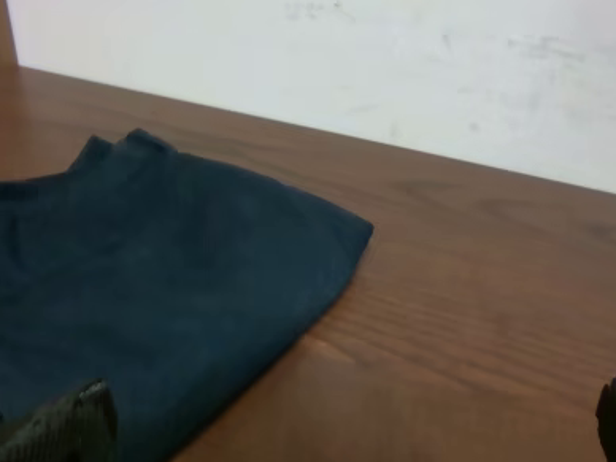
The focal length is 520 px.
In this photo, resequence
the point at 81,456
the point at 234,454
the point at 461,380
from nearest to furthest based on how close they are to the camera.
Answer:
the point at 81,456 → the point at 234,454 → the point at 461,380

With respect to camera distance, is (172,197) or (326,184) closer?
(172,197)

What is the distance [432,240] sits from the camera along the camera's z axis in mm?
453

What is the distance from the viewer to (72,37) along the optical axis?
0.685 meters

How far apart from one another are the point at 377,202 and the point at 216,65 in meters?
0.288

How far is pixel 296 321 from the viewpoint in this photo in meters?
0.322

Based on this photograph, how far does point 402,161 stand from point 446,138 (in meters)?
0.064

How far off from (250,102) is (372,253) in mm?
313

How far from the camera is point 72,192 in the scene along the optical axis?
0.413m

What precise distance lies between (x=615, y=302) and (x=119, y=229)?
15.37 inches

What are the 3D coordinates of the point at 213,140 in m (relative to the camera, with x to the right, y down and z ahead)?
(-0.103, -0.101, 0.584)

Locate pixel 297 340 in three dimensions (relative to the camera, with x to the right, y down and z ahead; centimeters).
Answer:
(-0.6, 7.1, 33.8)

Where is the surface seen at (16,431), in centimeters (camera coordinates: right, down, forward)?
(-3.9, 2.7, 7.5)

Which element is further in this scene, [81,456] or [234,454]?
[234,454]

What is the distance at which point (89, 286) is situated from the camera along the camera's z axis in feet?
1.033

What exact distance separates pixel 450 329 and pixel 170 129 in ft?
1.296

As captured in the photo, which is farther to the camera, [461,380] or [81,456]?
[461,380]

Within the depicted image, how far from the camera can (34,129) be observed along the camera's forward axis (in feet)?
1.866

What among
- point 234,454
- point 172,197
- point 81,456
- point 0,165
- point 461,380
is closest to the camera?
point 81,456

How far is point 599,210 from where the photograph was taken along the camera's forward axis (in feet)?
1.746

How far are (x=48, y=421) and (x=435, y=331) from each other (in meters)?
0.309

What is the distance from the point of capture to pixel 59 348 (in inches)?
9.95

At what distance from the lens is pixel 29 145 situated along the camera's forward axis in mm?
536
